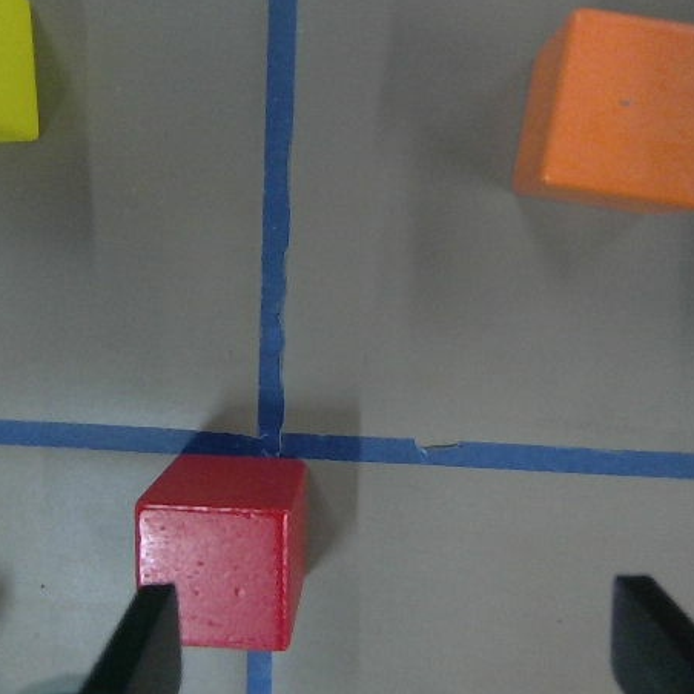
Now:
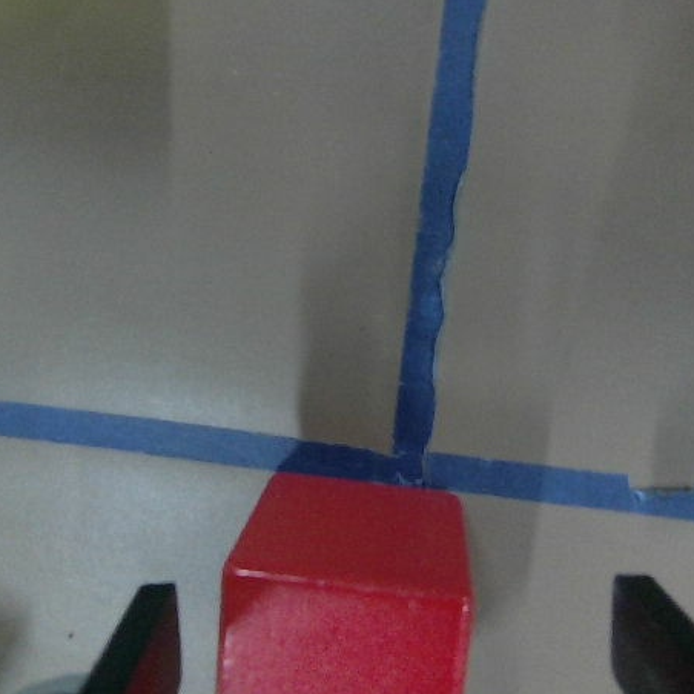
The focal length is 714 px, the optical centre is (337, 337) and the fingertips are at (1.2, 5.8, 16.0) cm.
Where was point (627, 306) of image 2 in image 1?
[402, 327]
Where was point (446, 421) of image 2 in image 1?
[291, 411]
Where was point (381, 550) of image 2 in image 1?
[239, 488]
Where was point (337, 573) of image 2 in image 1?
[207, 502]
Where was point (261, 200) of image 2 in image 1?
[156, 271]
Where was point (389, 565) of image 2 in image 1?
[242, 498]
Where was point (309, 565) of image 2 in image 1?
[189, 500]
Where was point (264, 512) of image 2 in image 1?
[166, 474]
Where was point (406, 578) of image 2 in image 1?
[251, 502]
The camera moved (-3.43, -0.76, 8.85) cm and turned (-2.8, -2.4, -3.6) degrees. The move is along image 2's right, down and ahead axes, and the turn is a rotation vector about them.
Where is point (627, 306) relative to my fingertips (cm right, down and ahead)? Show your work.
In image 1: (402, 327)
Lens distortion: small
Without the rotation = (402, 327) rotated by (2.8, 2.4, 3.6) degrees = (434, 297)
Disparity in x = 434 - 627 = -193 px
Pixels from centre = 434 - 337 = 97 px
Depth = (focal length * move right - pixels from centre * move ahead) / disparity = (714 * (-3.43) - 97 * 8.85) / (-193) = (-2449.02 - 858.45) / (-193) = -3307.47 / (-193) = 17.1 cm
Right of the camera = (x - centre x) * depth / focal length = (627 - 337) * 17.1 / 714 = 6.9 cm
Down from the camera = (y - centre y) * depth / focal length = (306 - 337) * 17.1 / 714 = -0.7 cm
From the fingertips = (right, down, depth) - fingertips = (6.9, -0.7, 17.1) - (1.2, 5.8, 16.0) = (5.7, -6.5, 1.1) cm
Between the fingers? no
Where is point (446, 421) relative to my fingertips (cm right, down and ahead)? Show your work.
In image 1: (291, 411)
Lens distortion: small
Without the rotation = (291, 411) rotated by (2.8, 2.4, 3.6) degrees = (318, 374)
Disparity in x = 318 - 446 = -128 px
Pixels from centre = 318 - 337 = -19 px
Depth = (focal length * move right - pixels from centre * move ahead) / disparity = (714 * (-3.43) - (-19) * 8.85) / (-128) = (-2449.02 - (-168.15)) / (-128) = -2280.87 / (-128) = 17.8 cm
Right of the camera = (x - centre x) * depth / focal length = (446 - 337) * 17.8 / 714 = 2.7 cm
Down from the camera = (y - centre y) * depth / focal length = (421 - 337) * 17.8 / 714 = 2.1 cm
From the fingertips = (right, down, depth) - fingertips = (2.7, 2.1, 17.8) - (1.2, 5.8, 16.0) = (1.5, -3.7, 1.8) cm
Between the fingers? no
